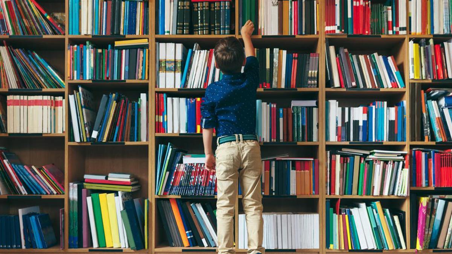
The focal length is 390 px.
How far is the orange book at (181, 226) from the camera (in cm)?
282.8
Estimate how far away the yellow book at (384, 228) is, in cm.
277.3
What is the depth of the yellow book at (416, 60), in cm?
283.2
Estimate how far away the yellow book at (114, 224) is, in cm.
282.2
